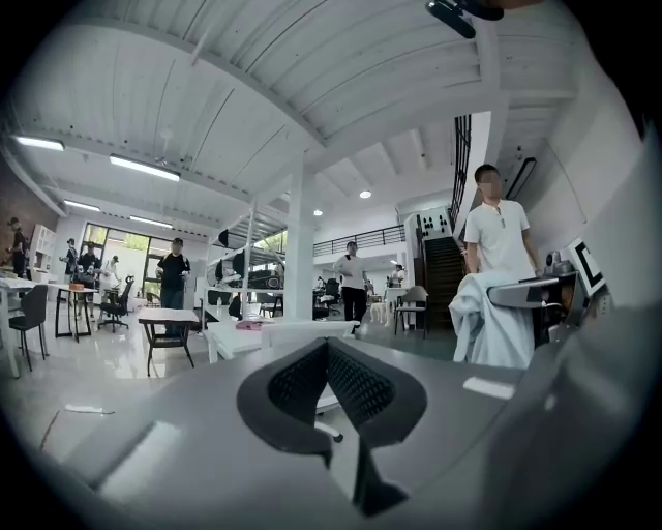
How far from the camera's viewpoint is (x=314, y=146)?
1.677 metres

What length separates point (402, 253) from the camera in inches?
259.96

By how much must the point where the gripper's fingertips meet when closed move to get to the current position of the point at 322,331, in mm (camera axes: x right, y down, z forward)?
(-40, 269, 583)

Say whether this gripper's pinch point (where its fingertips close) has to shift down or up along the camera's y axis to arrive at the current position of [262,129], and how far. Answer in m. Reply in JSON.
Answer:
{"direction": "up", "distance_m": 1.715}

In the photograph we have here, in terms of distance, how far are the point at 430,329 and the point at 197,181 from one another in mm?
4898

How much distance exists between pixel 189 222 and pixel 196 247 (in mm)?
1267

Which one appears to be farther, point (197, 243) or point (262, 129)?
point (197, 243)

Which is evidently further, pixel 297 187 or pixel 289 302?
pixel 297 187

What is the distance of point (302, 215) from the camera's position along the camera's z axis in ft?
5.769

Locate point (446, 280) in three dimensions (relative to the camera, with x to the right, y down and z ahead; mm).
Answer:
(3836, 564, 4409)

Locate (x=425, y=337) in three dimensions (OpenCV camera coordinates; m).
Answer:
(1.531, 1.195, 2.112)

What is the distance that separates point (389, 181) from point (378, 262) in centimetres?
425.3

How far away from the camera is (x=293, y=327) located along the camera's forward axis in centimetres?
65.3

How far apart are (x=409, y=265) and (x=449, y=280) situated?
287.7 centimetres

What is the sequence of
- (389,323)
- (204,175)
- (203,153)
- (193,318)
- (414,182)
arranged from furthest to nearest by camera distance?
(414,182), (389,323), (204,175), (203,153), (193,318)

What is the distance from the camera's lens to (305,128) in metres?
1.426

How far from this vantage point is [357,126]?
1490mm

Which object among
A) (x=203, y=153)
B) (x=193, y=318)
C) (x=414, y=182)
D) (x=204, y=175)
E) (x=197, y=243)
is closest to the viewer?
(x=193, y=318)

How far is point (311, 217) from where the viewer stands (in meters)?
1.882

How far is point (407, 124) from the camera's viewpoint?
1.258m

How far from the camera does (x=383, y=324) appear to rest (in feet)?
10.649

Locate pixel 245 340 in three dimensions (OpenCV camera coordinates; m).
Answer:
(-0.451, 0.418, 0.737)

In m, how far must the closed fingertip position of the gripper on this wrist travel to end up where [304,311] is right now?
1.611

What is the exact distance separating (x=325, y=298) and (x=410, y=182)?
6.880 metres

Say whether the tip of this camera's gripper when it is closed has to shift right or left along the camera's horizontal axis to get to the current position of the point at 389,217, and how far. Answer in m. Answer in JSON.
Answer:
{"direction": "right", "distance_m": 2.977}

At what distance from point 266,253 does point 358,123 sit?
1897mm

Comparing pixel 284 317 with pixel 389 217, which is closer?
pixel 284 317
